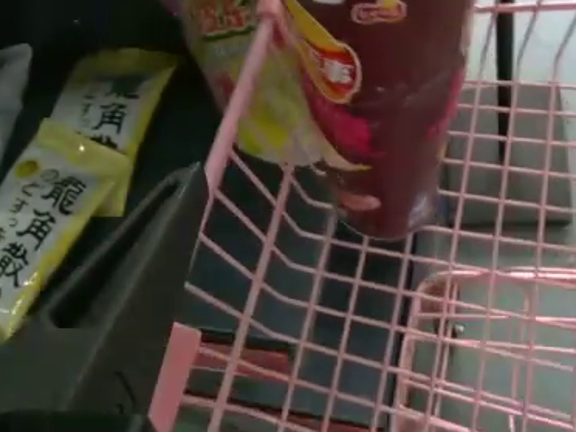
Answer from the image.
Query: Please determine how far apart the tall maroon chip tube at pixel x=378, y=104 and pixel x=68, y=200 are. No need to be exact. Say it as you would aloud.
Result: four hundred sixteen millimetres
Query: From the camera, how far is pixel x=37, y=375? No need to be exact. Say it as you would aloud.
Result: seventy-four millimetres
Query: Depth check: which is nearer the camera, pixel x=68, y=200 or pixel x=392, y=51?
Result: pixel x=392, y=51
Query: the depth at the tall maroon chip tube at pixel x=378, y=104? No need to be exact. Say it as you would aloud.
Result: one hundred seventy-two millimetres
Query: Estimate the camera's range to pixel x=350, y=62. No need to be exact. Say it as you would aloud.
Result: one hundred fifty-four millimetres
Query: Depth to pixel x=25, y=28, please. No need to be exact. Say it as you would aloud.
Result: six hundred thirteen millimetres
